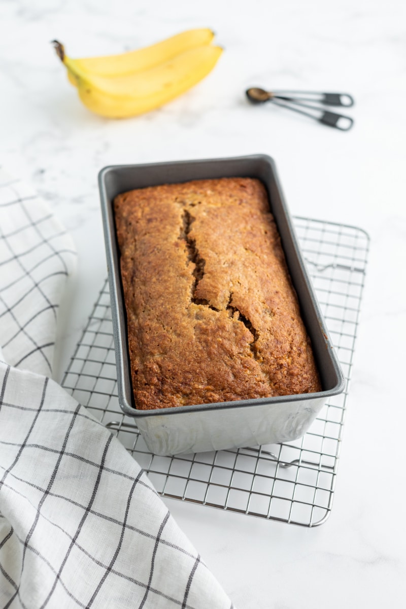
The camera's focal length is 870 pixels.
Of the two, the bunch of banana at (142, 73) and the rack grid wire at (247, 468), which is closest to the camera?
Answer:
the rack grid wire
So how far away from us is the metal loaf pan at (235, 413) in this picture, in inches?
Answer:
around 23.7 inches
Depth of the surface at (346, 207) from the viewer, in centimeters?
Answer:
around 86.5 centimeters
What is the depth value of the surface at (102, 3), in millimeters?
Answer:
around 1094 millimeters
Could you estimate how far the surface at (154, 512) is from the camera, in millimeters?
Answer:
around 618 millimeters
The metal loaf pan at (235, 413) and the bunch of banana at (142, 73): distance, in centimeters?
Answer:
around 48.7 centimeters
